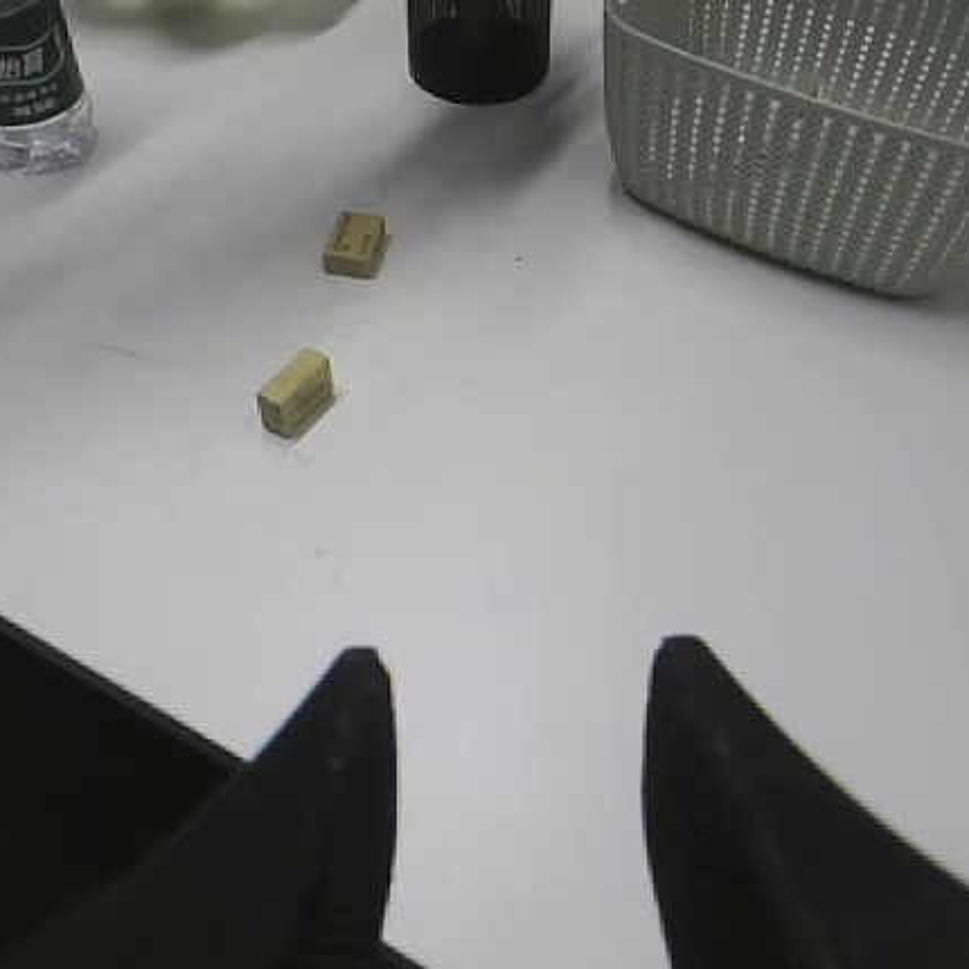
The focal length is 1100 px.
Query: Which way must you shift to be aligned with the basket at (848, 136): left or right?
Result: Right.
